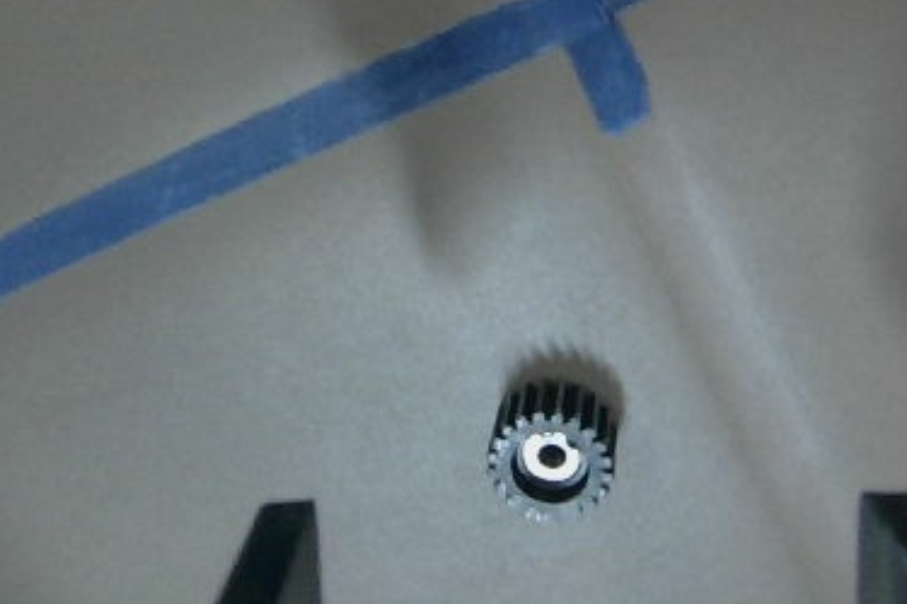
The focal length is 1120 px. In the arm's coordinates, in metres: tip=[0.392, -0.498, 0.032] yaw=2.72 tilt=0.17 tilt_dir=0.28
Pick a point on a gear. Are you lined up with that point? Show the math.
Gear: pixel (552, 440)
Spot straight below the gripper: (594, 439)
Error right in the picture ≈ -0.007 m
Error up in the picture ≈ -0.001 m
Picture right, in the arm's axes = (cos(yaw), sin(yaw)) = (cos(2.72), sin(2.72)) = (-0.912, 0.409)
Picture up, in the arm's axes = (-sin(yaw), cos(yaw)) = (-0.409, -0.912)
Move = error right · picture right + error up · picture up = -0.007 · (-0.912, 0.409) + (-0.001) · (-0.409, -0.912) = (0.007, -0.002) m
Goal = tip + move = (0.392, -0.498) + (0.007, -0.002) = (0.399, -0.500) m
Distance to move = √(0.007² + (-0.002)²) = 0.007 m
Lined up (within 0.02 m)? 0.007 < 0.02, so yes
